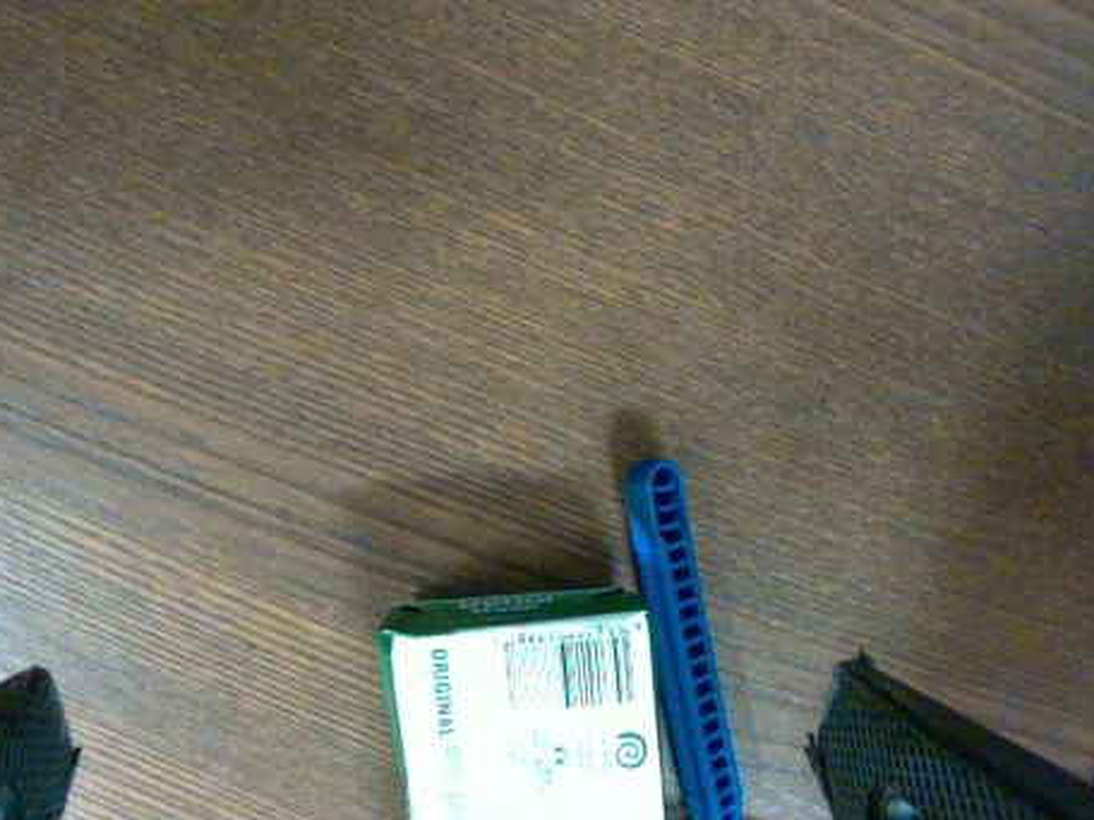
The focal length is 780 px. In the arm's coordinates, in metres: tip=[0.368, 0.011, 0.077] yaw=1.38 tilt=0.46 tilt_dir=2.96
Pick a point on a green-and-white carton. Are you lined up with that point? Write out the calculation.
Green-and-white carton: at (521, 686)
Where the gripper would land: (447, 585)
Offset right in the image ≈ 0.015 m
Offset up in the image ≈ -0.016 m
Image right, in the arm's axes = (cos(yaw), sin(yaw)) = (cos(1.38), sin(1.38)) = (0.190, 0.982)
Image up, in the arm's axes = (-sin(yaw), cos(yaw)) = (-0.982, 0.190)
Move = offset right × image right + offset up × image up = 0.015 × (0.190, 0.982) + (-0.016) × (-0.982, 0.190) = (0.019, 0.012) m
Target = tip + move = (0.368, 0.011) + (0.019, 0.012) = (0.387, 0.023) m
Length of the move = √(0.019² + 0.012²) = 0.022 m
Lined up (within 0.02 m)? 0.022 ≥ 0.02, so no
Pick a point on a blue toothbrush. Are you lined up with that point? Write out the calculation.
Blue toothbrush: at (653, 483)
Where the gripper would land: (447, 585)
Offset right in the image ≈ 0.046 m
Offset up in the image ≈ 0.023 m
Image right, in the arm's axes = (cos(yaw), sin(yaw)) = (cos(1.38), sin(1.38)) = (0.190, 0.982)
Image up, in the arm's axes = (-sin(yaw), cos(yaw)) = (-0.982, 0.190)
Move = offset right × image right + offset up × image up = 0.046 × (0.190, 0.982) + 0.023 × (-0.982, 0.190) = (-0.014, 0.050) m
Target = tip + move = (0.368, 0.011) + (-0.014, 0.050) = (0.354, 0.061) m
Length of the move = √((-0.014)² + 0.050²) = 0.052 m
Lined up (within 0.02 m)? 0.052 ≥ 0.02, so no
